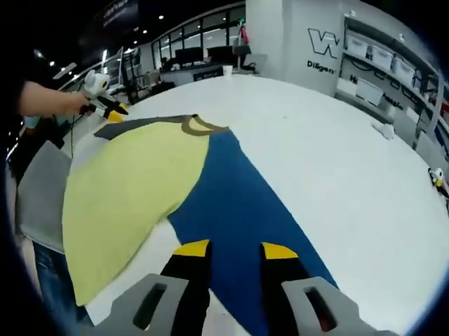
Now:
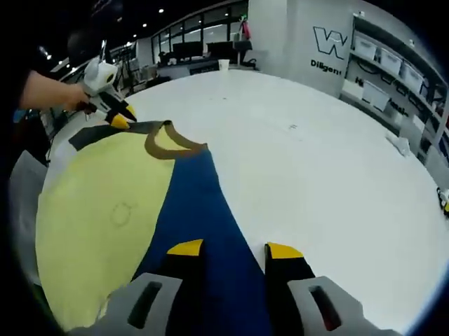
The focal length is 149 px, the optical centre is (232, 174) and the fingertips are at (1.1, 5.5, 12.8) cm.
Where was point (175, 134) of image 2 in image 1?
[203, 122]
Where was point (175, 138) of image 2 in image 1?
[204, 124]
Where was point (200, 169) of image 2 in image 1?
[228, 146]
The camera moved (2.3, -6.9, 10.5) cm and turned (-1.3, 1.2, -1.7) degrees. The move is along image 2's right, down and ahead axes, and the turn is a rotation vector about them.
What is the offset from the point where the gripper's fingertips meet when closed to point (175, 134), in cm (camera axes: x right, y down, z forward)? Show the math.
In image 1: (203, 122)
Lens distortion: too large to triangulate
Estimated depth ~ 23.5 cm
Right of the camera ~ -9.7 cm
Down from the camera ~ -6.9 cm
From the fingertips = (right, down, depth) - fingertips = (-9.7, -6.9, 23.5) - (1.1, 5.5, 12.8) = (-10.8, -12.4, 10.7) cm
Between the fingers? no
